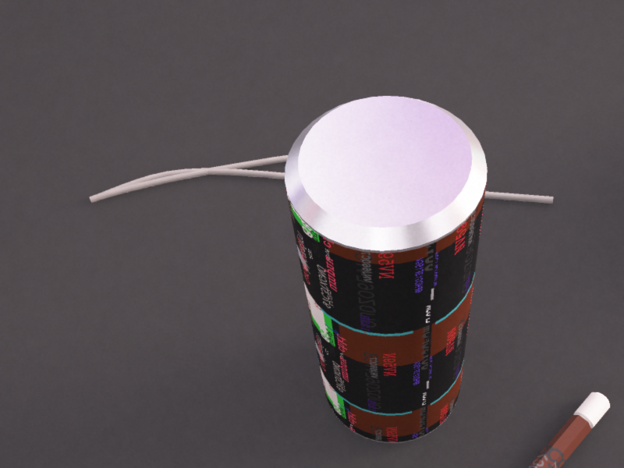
Find the depth of the can at (x=388, y=257). (Unit: centimetres) 19.9 centimetres
what depth is the point at (x=338, y=132) at
(Unit: centimetres) 21.6 centimetres
So how far is the can at (x=388, y=257) from the point at (x=438, y=96) in centimetres? 22.4 centimetres
Estimate how far the point at (x=400, y=382) lies from the point at (x=221, y=220) in the physical scene. (Unit: centimetres) 14.5 centimetres
How much distance lies between the point at (x=397, y=355) and the point at (x=480, y=258), point to point in centimetres? 11.8 centimetres
Please report the distance between the lens and the point at (x=221, y=220). (Unit: centimetres) 37.2 centimetres
